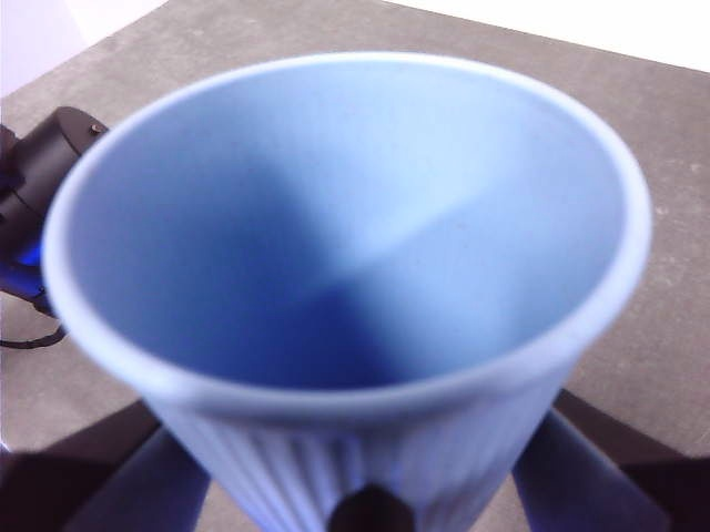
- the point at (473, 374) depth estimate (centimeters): 5.2
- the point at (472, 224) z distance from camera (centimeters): 11.0
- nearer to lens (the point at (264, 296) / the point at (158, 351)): point at (158, 351)
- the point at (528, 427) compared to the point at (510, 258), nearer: point at (528, 427)
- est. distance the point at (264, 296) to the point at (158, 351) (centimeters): 3.8
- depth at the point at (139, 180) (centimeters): 8.8
